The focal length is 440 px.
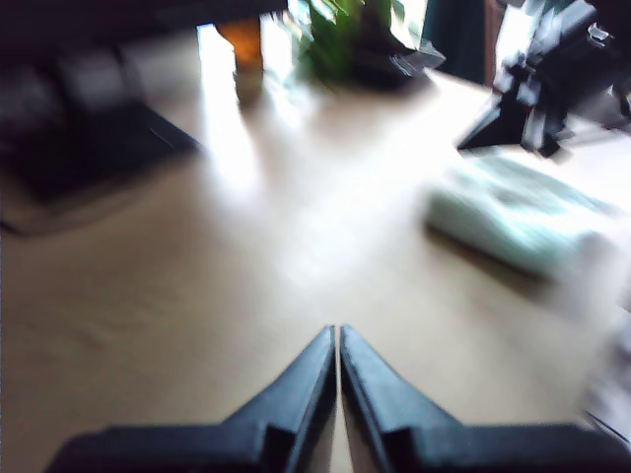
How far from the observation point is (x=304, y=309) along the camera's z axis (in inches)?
13.31

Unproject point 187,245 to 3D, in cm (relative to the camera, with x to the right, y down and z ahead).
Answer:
(-11.7, 0.3, 38.7)

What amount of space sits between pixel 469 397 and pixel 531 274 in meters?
0.148

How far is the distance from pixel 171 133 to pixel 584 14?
41.8 cm

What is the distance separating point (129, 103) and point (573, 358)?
555 millimetres

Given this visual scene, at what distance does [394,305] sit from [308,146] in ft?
0.874

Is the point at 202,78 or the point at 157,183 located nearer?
the point at 157,183

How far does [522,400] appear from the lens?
291 mm

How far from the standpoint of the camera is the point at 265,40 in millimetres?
621

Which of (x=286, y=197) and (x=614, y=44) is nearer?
(x=614, y=44)

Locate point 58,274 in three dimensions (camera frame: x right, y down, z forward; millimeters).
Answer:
(-206, 25, 351)

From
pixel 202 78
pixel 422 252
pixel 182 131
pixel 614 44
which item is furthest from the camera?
pixel 202 78

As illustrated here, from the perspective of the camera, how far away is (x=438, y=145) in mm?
568

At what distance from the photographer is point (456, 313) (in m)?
0.346

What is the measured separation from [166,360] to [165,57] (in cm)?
47.6

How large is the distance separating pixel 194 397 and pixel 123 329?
7.9cm

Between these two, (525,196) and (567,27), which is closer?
(567,27)

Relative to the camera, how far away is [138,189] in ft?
1.461

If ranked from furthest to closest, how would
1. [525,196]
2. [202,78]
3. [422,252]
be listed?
[202,78] > [525,196] > [422,252]

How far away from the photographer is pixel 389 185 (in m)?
0.487

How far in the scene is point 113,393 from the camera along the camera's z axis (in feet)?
0.911

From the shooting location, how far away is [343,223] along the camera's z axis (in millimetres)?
428

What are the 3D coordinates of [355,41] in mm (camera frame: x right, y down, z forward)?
(51, -308, 689)
